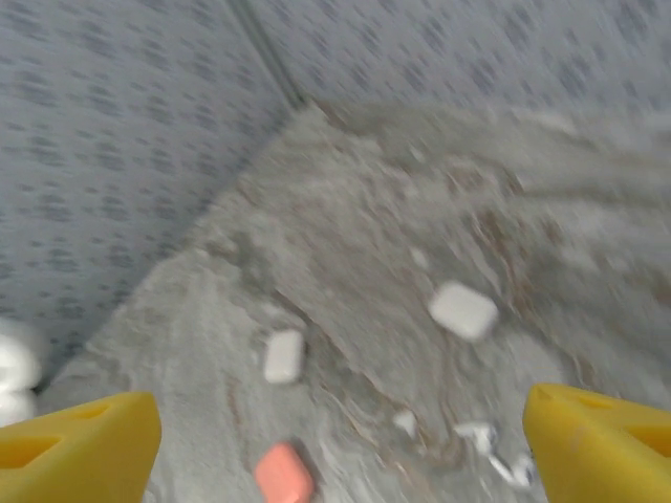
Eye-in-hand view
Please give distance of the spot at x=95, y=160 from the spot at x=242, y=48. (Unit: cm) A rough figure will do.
approximately 34 cm
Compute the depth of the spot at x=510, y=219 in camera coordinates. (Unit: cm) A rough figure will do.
approximately 44 cm
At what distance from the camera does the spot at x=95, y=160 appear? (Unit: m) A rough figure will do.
approximately 0.65 m
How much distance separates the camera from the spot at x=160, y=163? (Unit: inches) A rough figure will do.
approximately 29 in
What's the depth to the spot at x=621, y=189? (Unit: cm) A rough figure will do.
approximately 40 cm
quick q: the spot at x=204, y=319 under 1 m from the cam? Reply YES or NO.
YES
